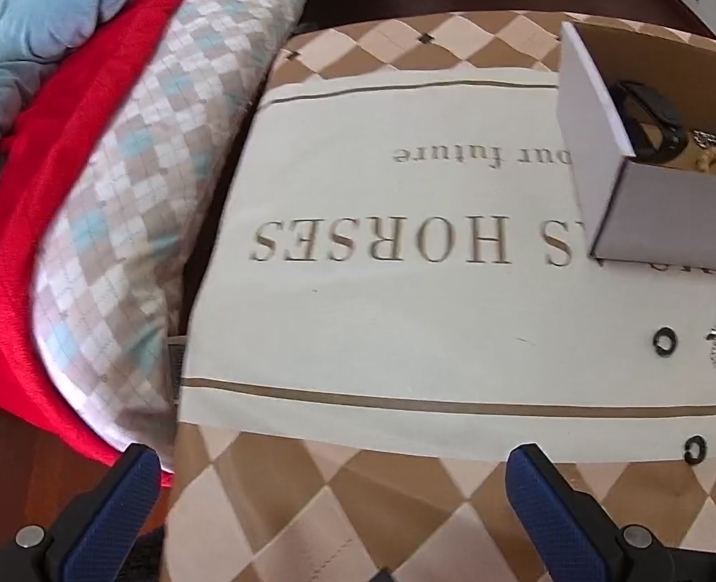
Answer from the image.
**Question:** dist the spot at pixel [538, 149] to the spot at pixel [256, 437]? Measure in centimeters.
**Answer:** 22.9

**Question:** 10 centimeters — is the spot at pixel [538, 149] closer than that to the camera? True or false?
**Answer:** false

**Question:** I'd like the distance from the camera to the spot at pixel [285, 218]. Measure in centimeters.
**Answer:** 24.9

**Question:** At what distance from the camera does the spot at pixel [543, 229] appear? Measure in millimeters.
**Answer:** 208

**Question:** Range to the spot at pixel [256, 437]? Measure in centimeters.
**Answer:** 18.9

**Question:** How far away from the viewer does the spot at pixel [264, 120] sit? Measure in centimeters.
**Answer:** 30.4

